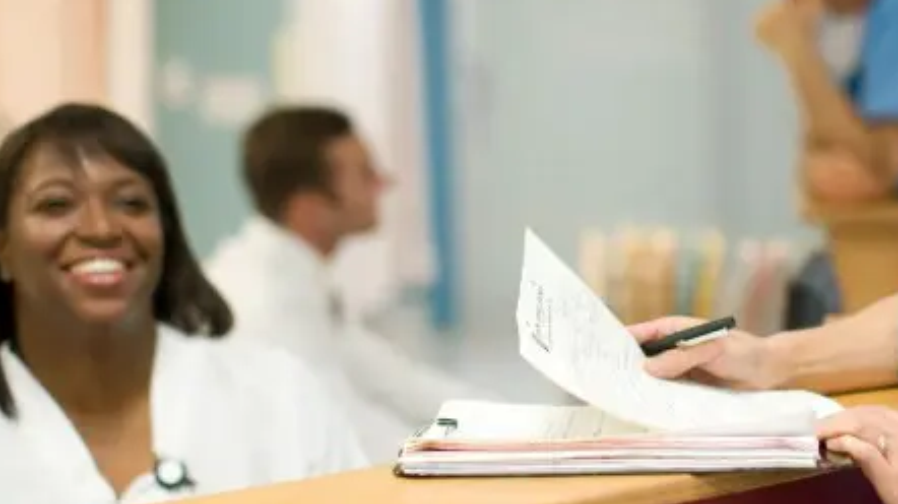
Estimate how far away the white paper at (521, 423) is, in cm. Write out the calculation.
Endpoints: (423, 433), (647, 433)
True size ≈ 15.8 cm
Size in the image = 647 - 423 = 224 px
Focal length ≈ 1690 px
Depth = focal length · true size / size in the image = 1690 · 15.8 / 224 = 119.2 cm
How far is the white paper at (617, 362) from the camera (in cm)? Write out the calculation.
Endpoints: (523, 235), (838, 411)
True size ≈ 24.8 cm
Size in the image = √((838 - 523)² + (411 - 235)²) = 361 px
Depth = focal length · true size / size in the image = 1690 · 24.8 / 361 = 116.1 cm
